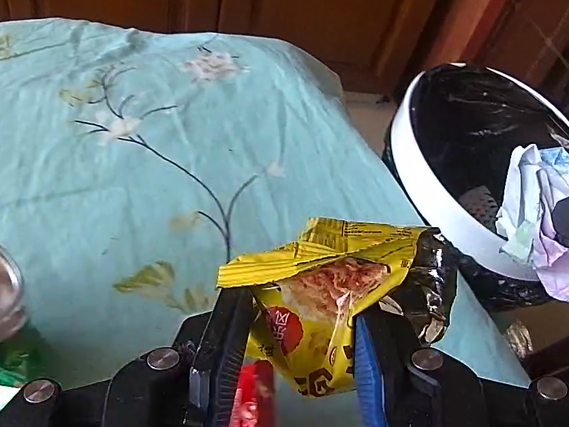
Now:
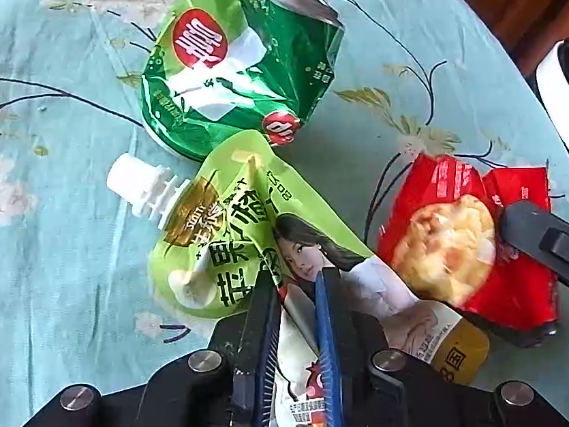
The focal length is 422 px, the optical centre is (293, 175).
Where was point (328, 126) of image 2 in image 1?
[105, 333]
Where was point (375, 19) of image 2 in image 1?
[166, 155]
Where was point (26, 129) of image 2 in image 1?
out of view
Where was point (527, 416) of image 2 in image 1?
on the gripper
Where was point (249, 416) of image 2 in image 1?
on the gripper
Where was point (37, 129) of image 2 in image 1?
out of view
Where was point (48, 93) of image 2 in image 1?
out of view
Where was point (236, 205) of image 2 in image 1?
out of view
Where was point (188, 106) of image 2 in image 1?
out of view
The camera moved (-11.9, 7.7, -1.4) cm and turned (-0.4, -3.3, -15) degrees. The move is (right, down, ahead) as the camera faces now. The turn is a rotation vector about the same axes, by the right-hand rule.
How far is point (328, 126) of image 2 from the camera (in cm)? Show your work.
Same point in image 1: (105, 333)
Lens distortion: too large to triangulate
Estimated depth ≈ 20.8 cm
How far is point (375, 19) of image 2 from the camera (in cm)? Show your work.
Same point in image 1: (166, 155)
Lens distortion: too large to triangulate
Estimated depth ≈ 28.1 cm
